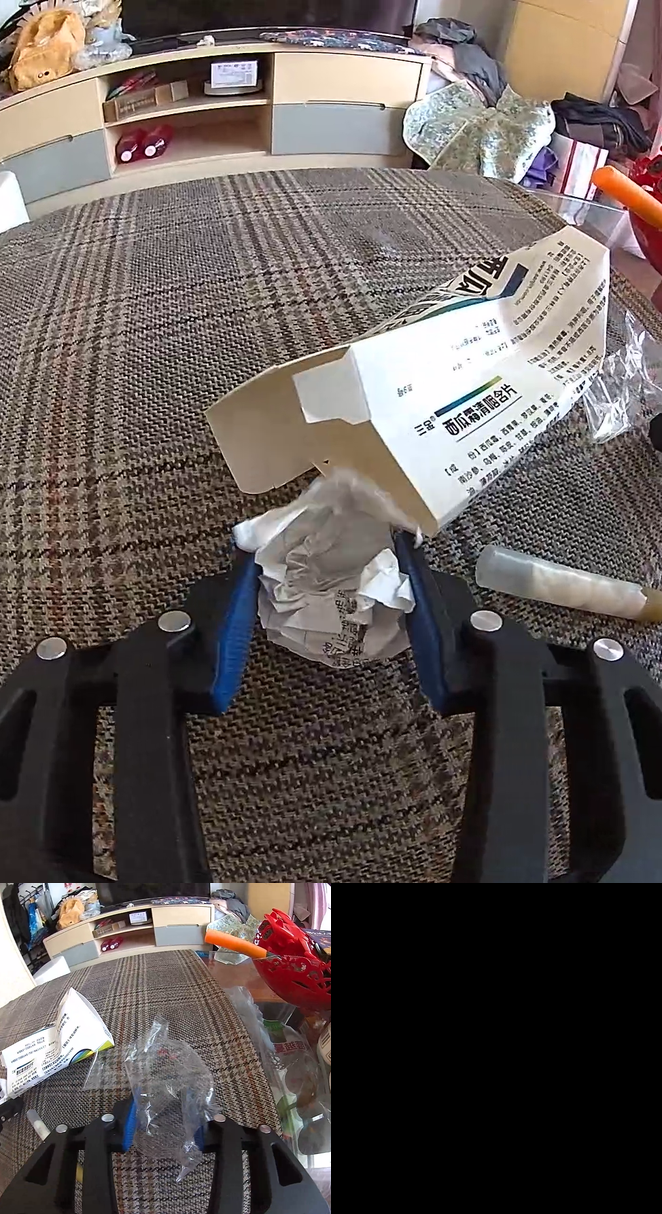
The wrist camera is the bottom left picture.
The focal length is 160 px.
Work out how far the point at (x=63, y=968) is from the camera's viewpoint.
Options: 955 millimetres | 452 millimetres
955 millimetres

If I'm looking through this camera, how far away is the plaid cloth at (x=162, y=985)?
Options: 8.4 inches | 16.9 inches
8.4 inches

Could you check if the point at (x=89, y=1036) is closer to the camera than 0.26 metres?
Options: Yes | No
Yes

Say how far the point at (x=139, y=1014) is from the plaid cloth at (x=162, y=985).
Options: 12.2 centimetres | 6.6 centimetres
6.6 centimetres

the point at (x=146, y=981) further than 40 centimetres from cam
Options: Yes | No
No

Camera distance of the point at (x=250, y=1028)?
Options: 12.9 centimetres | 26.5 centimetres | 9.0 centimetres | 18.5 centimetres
26.5 centimetres

